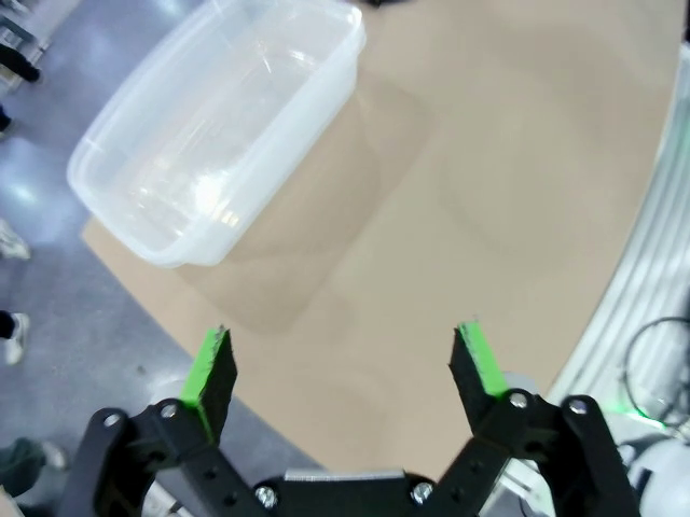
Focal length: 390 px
[request] What's the distance to the point at [110, 21] from the camera position?
a: 1.83 metres b: 3.95 metres c: 0.85 metres
[reply] a
[request] Work out whether the point at [119, 344] or the point at [472, 36] is the more distant one.
a: the point at [119, 344] b: the point at [472, 36]
[reply] a
[request] Let me know the depth of the point at [359, 223].
a: 0.65 metres b: 0.42 metres
[reply] b
[request] Which one is more distant from the lens: the point at [535, 364] or the point at [83, 355]?
a: the point at [83, 355] b: the point at [535, 364]
[reply] a
[request] What depth does the camera see the point at [36, 445] at?
a: 2.86 metres b: 1.33 metres c: 6.17 metres
[reply] b
[request] Distance between the point at [36, 445] and the point at [359, 223] please
a: 2.01 metres b: 3.98 metres
[reply] a
